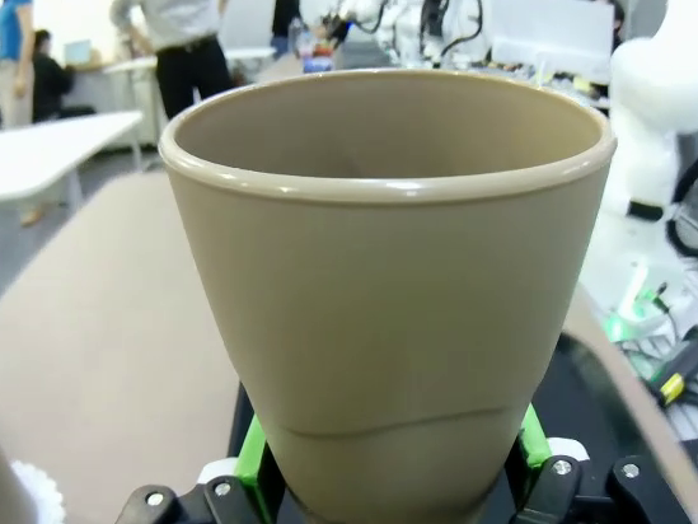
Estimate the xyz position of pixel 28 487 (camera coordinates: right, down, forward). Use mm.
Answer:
(-207, 144, 221)

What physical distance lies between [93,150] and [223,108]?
3.364ft

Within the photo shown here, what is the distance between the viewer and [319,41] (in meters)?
2.006

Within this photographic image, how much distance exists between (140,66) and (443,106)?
327.5 cm

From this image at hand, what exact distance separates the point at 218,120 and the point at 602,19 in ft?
6.827

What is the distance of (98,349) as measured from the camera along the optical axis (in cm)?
34.2

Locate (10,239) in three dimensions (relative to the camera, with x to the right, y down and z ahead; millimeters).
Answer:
(-2198, -138, 2447)

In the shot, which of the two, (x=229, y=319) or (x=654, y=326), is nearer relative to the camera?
(x=229, y=319)

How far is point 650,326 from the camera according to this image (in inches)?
22.25

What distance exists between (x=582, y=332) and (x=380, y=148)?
32.5cm

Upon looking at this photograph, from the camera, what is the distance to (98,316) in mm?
379

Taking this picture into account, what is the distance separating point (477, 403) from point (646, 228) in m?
0.614

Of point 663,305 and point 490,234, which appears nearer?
point 490,234

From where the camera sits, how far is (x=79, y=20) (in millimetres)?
3398

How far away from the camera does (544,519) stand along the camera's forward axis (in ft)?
0.244

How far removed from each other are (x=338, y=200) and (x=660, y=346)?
0.681m

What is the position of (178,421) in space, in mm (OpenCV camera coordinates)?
(-115, 107, 286)

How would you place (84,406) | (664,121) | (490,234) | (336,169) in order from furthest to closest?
(664,121)
(84,406)
(336,169)
(490,234)

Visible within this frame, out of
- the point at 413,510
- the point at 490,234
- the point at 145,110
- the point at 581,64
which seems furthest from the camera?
the point at 145,110

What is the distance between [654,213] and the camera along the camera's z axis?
0.529 metres

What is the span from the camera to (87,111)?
3.247 metres

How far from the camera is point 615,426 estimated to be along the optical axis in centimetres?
26.9
